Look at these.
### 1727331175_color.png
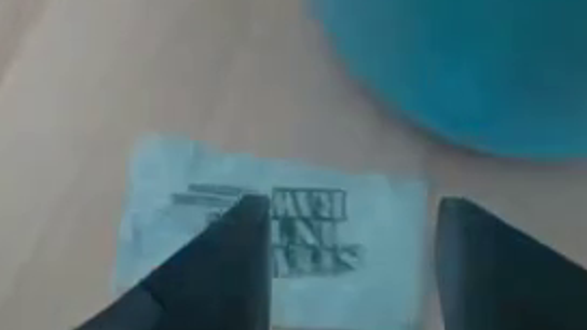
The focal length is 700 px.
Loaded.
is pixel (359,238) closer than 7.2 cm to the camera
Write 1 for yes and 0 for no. 0
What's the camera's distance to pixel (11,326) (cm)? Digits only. 12.6
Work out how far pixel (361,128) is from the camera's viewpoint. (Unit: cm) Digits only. 14.7
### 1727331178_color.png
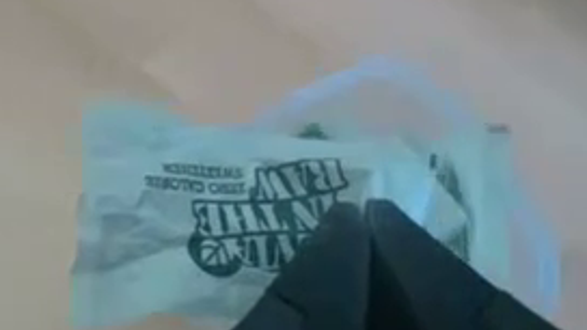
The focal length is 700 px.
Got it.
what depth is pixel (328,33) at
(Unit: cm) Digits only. 24.1
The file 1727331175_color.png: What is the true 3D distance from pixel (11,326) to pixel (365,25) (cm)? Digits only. 8.4
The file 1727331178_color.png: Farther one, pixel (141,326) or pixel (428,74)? pixel (428,74)
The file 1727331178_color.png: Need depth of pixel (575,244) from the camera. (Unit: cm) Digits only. 23.7
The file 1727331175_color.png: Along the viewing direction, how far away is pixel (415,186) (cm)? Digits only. 14.2
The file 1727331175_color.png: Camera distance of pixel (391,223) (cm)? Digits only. 13.8
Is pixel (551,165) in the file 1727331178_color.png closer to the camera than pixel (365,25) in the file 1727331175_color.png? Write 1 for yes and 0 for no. 0
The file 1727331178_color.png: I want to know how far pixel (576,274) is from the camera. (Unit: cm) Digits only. 23.4
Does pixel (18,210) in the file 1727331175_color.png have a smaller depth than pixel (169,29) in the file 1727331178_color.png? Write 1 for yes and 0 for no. 1
